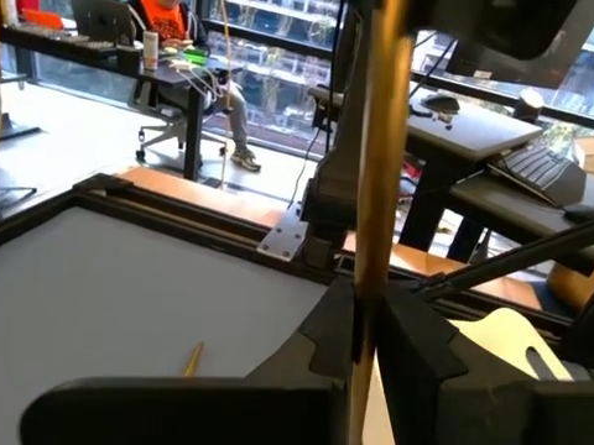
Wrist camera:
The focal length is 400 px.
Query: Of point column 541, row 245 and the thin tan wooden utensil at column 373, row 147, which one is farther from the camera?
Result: Point column 541, row 245
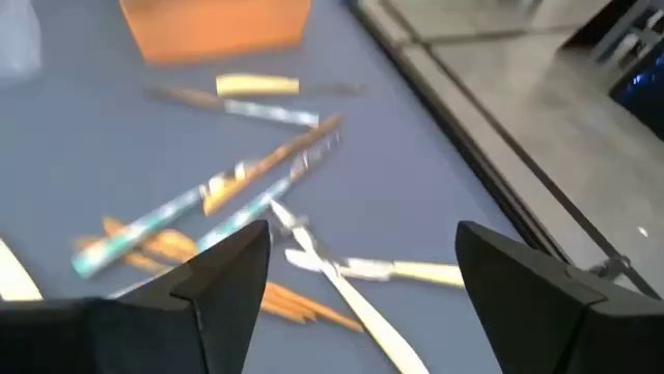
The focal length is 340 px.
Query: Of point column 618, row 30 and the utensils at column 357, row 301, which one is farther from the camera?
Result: Point column 618, row 30
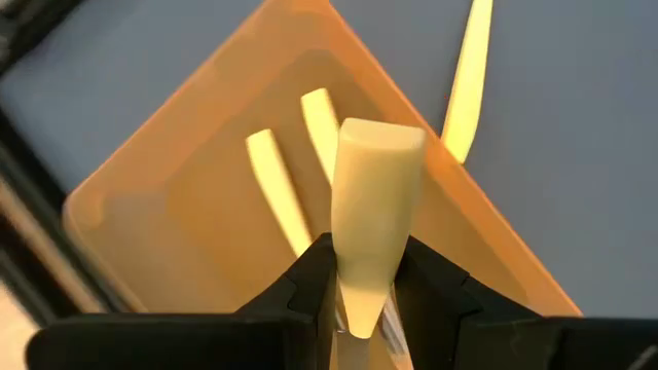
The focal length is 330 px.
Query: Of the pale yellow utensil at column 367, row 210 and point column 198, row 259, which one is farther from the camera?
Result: Point column 198, row 259
